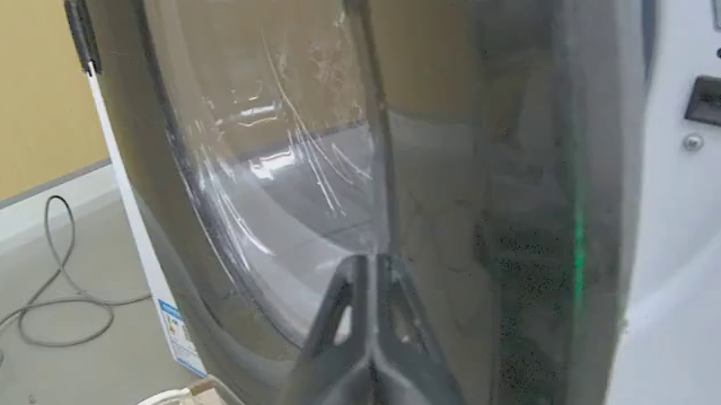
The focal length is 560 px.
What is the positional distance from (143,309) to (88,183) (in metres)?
0.427

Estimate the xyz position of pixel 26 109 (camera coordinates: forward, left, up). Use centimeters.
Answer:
(104.2, 63.0, 17.4)

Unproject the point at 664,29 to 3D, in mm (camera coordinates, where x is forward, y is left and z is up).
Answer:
(265, -144, 82)

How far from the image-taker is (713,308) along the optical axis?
28.7 cm

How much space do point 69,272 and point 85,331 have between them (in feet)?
0.596

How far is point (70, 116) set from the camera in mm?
1116

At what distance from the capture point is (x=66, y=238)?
1.089 meters

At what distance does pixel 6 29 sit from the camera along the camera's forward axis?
978 millimetres

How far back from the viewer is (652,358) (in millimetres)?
320

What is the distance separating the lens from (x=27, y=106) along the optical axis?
1041 mm

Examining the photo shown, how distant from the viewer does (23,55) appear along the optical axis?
101.3cm

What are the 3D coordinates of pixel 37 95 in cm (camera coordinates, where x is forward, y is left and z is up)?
(105.3, 61.4, 20.3)

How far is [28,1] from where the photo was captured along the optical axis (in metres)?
0.996

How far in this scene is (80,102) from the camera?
1.128 m
